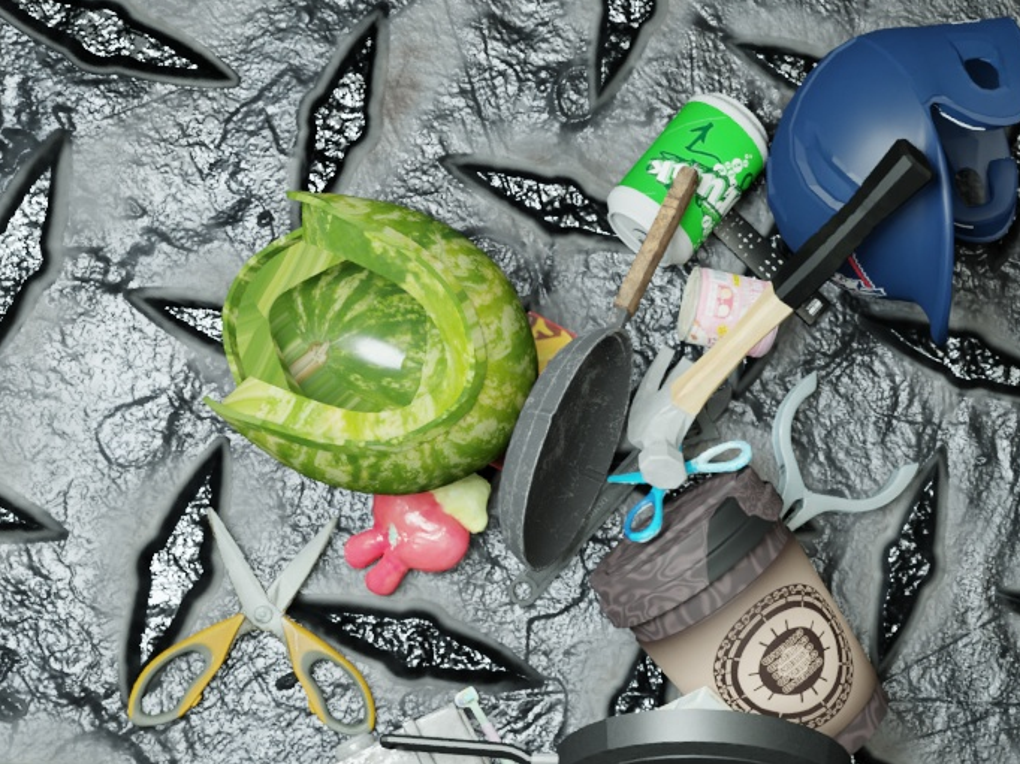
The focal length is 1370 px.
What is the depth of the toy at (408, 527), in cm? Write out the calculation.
Edges: (343, 552), (491, 490)
Real span across the view: about 13.2 cm
Span in the image = sqrt((491 - 343)^2 + (552 - 490)^2) = 160 px
Depth = focal length * real span / span in the image = 1370 * 13.2 / 160 = 113.0 cm
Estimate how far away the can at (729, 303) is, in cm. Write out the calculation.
Edges: (679, 308), (776, 327)
Real span across the view: about 8.6 cm
Span in the image = sqrt((776 - 679)^2 + (327 - 308)^2) = 99 px
Depth = focal length * real span / span in the image = 1370 * 8.6 / 99 = 119.0 cm
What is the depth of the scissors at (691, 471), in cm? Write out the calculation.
Edges: (607, 483), (747, 444)
Real span across the view: about 12.0 cm
Span in the image = sqrt((747 - 607)^2 + (483 - 444)^2) = 145 px
Depth = focal length * real span / span in the image = 1370 * 12.0 / 145 = 113.4 cm
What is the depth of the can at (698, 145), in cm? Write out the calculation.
Edges: (748, 108), (629, 249)
Real span across the view: about 15.9 cm
Span in the image = sqrt((748 - 629)^2 + (249 - 108)^2) = 185 px
Depth = focal length * real span / span in the image = 1370 * 15.9 / 185 = 117.7 cm
